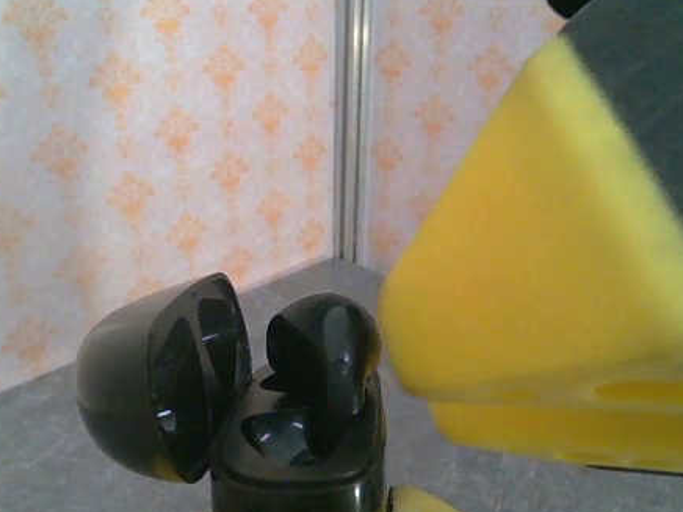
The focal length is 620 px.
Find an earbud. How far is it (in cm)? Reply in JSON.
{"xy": [325, 346], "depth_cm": 7.9}
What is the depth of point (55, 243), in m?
0.645
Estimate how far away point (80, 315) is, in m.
0.688
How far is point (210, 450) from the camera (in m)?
0.079
